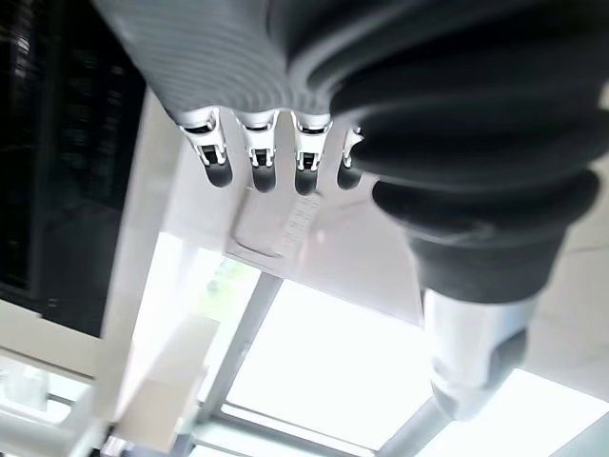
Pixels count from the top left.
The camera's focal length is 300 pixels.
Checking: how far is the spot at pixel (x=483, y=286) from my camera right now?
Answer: 68 mm
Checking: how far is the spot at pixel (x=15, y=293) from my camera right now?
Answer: 394 mm
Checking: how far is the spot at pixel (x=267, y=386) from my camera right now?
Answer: 1736 mm
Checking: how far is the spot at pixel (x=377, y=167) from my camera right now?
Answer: 65 mm
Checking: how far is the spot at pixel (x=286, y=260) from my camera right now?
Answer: 935 mm
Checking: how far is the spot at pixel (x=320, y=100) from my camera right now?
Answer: 74 mm
